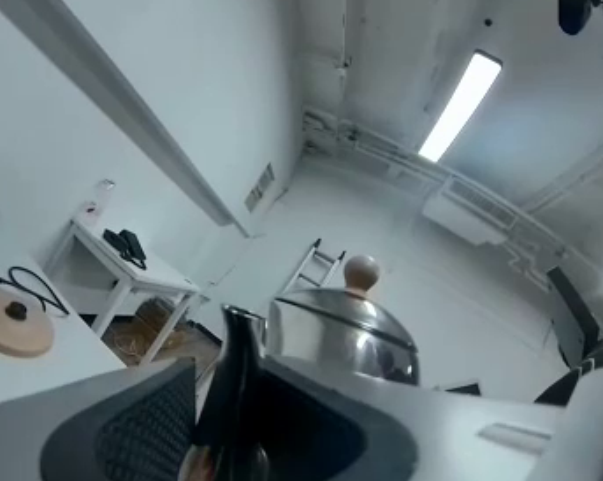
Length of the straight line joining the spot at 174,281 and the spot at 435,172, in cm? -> 302.0 centimeters.
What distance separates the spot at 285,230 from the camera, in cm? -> 356.8 centimeters.
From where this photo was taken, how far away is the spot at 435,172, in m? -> 3.063 meters.
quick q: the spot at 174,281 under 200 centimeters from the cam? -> Yes.
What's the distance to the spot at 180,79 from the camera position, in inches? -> 45.8 inches.
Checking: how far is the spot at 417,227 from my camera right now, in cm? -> 357.0 centimeters.
